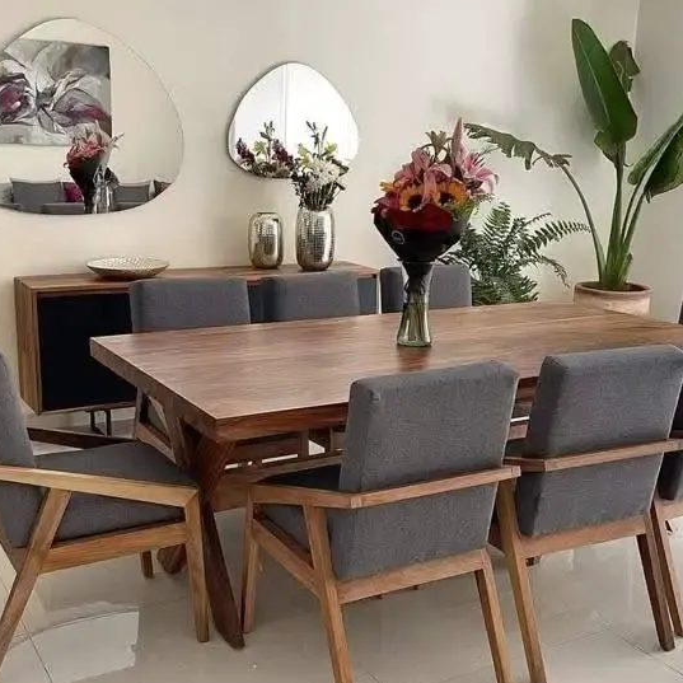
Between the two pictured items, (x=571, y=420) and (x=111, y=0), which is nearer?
(x=571, y=420)

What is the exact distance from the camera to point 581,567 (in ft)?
10.7

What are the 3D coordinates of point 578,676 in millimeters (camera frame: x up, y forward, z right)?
(-931, 2603, 659)

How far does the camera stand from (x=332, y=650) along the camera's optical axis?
2.27m

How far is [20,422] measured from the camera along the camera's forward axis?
2.30 metres

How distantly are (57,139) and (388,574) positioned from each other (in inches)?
114

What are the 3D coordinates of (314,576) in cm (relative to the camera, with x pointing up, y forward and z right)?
(-58, 232, -7)

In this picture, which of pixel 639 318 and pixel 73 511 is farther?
pixel 639 318

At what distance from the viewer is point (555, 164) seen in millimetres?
5447

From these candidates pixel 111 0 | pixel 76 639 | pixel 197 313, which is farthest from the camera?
pixel 111 0

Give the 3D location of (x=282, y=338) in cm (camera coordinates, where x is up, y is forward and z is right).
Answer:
(1, 318, -20)

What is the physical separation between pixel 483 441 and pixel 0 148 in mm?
2903

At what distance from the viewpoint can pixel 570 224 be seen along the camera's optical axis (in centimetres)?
577

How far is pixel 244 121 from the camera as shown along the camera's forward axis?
4782 millimetres

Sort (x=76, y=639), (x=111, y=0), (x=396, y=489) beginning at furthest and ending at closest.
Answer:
(x=111, y=0) → (x=76, y=639) → (x=396, y=489)

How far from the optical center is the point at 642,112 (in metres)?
6.05

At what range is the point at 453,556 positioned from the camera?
7.97 feet

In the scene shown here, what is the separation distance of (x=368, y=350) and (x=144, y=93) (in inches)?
85.4

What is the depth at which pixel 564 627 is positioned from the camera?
2858 millimetres

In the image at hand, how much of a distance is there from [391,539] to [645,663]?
37.2 inches

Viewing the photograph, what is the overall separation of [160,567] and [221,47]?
2.69 meters

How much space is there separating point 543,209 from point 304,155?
177 cm

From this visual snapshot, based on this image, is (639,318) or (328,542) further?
(639,318)
